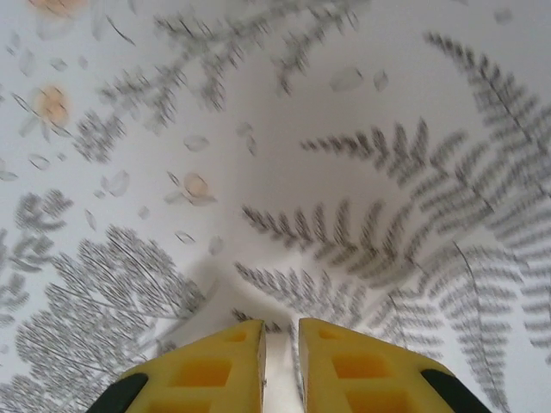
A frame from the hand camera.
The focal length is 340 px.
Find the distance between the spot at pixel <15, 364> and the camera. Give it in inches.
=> 6.3 in
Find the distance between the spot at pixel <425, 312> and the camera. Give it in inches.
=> 4.0 in
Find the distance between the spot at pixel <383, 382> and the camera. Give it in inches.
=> 2.3 in
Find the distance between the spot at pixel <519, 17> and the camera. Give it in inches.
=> 3.2 in
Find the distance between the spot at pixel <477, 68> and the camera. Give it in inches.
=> 3.3 in
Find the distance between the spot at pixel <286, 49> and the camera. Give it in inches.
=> 3.8 in
